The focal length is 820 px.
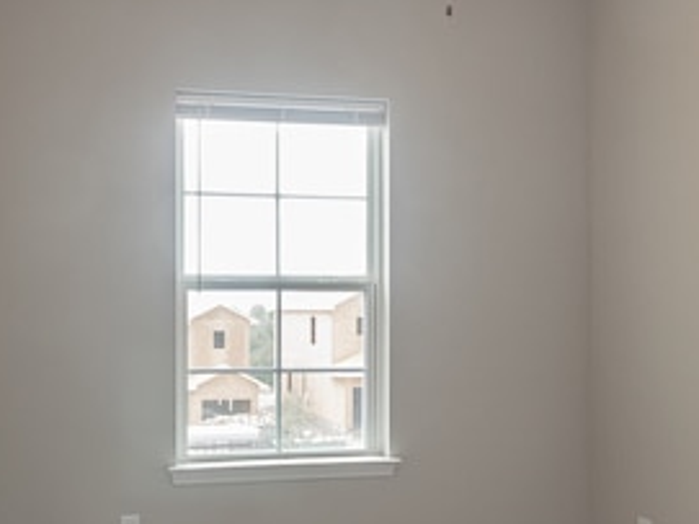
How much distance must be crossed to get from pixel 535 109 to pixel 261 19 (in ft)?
4.23

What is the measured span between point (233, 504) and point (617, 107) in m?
2.35

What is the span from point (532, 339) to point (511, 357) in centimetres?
13

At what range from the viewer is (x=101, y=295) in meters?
3.11

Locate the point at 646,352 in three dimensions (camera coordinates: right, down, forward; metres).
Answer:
(1.20, 0.38, 3.50)

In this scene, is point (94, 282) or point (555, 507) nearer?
point (94, 282)

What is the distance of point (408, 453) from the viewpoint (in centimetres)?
352

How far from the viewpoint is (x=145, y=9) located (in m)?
3.25

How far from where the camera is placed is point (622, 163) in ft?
12.0

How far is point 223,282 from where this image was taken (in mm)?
3338

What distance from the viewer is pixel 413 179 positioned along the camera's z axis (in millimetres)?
3603

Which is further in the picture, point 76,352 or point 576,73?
point 576,73

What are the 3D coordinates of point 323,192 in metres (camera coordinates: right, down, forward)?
(-0.12, -0.29, 3.52)

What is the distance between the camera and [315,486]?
11.1ft

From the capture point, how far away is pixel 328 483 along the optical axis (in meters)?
3.39

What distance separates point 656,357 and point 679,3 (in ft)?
4.53

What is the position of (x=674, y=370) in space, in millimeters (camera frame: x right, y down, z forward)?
(1258, 436, 3354)

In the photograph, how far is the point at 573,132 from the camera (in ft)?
12.7

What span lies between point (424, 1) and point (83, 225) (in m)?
1.75

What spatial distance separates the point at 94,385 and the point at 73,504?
47cm

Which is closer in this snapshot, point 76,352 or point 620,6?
point 76,352
